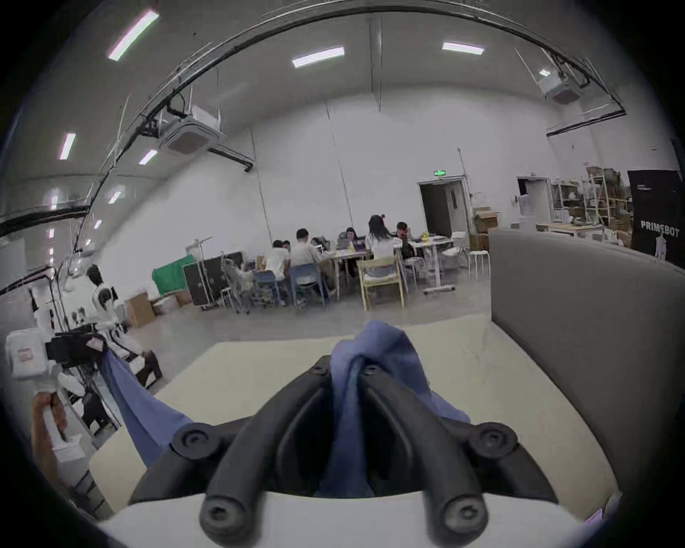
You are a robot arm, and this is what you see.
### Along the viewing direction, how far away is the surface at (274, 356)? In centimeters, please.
114.1 cm.

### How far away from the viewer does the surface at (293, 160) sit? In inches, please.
216.4 in.

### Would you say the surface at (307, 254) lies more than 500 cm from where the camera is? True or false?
False.

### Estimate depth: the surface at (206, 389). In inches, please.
33.1 in.

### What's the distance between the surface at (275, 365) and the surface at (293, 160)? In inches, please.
240.2 in.

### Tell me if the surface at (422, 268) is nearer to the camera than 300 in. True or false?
True.

